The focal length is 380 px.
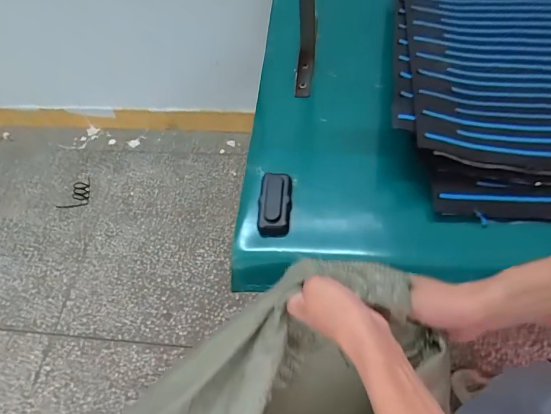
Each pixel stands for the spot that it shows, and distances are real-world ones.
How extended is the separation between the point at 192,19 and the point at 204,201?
2.165ft

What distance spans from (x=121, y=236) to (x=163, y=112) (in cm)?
55.2

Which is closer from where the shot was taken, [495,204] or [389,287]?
[389,287]

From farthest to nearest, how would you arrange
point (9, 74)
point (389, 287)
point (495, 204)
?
point (9, 74) > point (495, 204) > point (389, 287)

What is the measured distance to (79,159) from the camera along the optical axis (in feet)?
5.382

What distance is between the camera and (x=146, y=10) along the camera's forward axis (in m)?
1.123

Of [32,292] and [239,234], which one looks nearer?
[239,234]

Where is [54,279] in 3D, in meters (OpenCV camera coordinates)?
(-0.807, 0.265, 1.388)

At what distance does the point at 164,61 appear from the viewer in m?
1.351

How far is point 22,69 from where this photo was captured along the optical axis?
1568mm

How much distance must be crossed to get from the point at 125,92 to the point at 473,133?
1426mm

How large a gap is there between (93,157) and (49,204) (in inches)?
10.52

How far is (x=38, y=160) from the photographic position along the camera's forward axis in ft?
5.548

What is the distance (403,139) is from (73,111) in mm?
1595

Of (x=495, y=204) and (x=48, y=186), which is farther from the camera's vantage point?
(x=48, y=186)

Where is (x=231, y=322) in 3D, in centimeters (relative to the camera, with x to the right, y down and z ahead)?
(-4.5, 11.9, 39.3)

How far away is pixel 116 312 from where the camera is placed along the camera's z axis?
4.292 feet

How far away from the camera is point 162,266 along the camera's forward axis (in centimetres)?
137.5

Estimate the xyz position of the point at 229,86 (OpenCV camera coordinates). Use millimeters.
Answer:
(-170, -444, 1407)

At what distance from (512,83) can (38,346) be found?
1505 mm

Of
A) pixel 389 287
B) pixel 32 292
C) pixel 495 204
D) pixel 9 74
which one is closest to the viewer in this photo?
pixel 389 287

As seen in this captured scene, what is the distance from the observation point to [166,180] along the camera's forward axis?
1564 millimetres

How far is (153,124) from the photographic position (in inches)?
65.71
